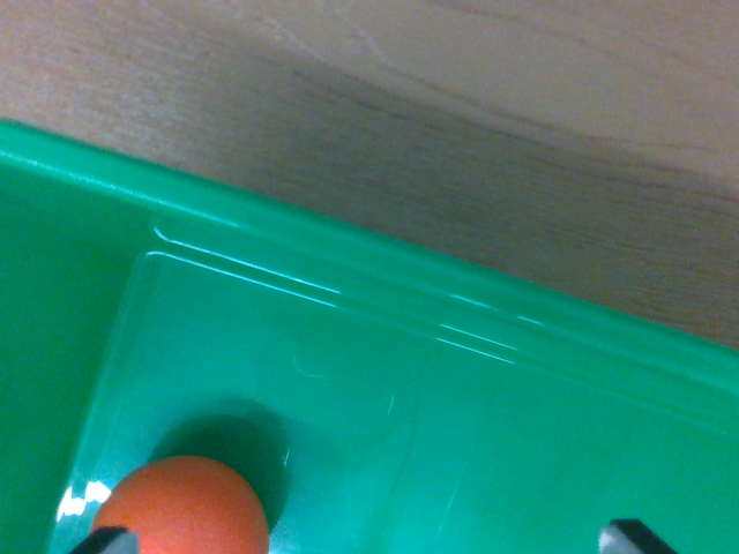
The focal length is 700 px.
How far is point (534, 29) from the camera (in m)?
0.326
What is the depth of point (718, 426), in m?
0.335
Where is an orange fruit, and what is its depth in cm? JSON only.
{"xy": [186, 504], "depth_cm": 27.3}
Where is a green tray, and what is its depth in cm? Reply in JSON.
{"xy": [409, 398], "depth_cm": 33.3}
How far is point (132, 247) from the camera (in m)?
0.316
